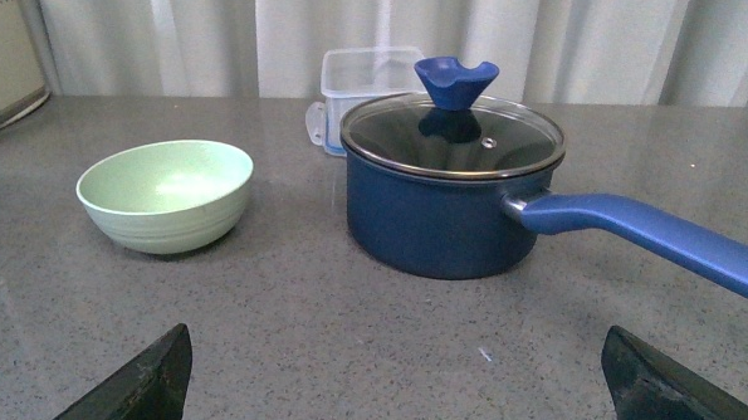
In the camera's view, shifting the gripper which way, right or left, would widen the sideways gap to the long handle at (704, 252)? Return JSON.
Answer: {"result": "left"}
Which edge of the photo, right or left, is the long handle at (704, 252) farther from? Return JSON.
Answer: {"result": "left"}
